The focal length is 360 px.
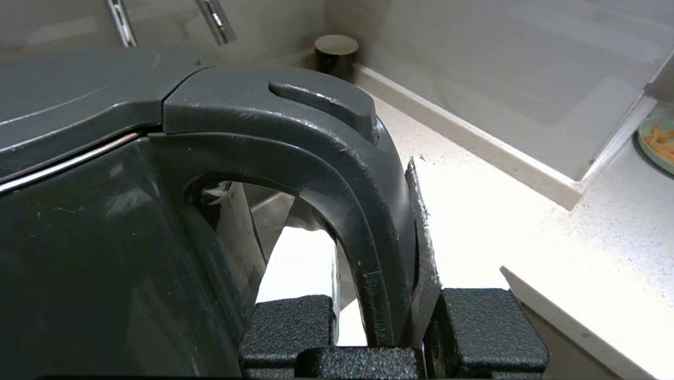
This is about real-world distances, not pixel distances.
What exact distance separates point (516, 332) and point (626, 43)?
0.525 m

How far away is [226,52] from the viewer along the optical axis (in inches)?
27.31

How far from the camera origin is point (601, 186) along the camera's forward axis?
0.610 meters

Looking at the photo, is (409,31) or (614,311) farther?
(409,31)

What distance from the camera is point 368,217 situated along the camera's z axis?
7.6 cm

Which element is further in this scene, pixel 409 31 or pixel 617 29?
pixel 409 31

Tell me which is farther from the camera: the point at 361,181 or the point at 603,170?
the point at 603,170

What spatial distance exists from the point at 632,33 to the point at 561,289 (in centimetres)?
32.5

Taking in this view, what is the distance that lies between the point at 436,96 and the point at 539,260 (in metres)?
0.339

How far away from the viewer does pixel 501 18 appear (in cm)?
52.3

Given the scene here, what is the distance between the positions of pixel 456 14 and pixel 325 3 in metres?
0.315

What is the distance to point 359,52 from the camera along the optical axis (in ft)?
2.521

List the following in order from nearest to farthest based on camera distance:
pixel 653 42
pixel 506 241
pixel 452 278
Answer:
1. pixel 452 278
2. pixel 653 42
3. pixel 506 241

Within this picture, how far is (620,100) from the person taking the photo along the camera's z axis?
1.527 feet

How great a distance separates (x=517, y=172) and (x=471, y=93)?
156mm

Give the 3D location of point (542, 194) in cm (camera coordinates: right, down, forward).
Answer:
(33.9, 0.8, 59.5)

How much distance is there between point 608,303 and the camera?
0.464 meters

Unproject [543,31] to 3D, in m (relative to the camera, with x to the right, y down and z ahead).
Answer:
(0.282, -0.216, 0.492)

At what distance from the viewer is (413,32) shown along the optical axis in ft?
2.124

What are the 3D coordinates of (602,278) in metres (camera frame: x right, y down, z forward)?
(0.363, 0.120, 0.490)

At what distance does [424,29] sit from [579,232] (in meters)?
0.414

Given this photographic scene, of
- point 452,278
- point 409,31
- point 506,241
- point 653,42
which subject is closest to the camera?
point 452,278

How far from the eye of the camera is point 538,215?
0.564 metres
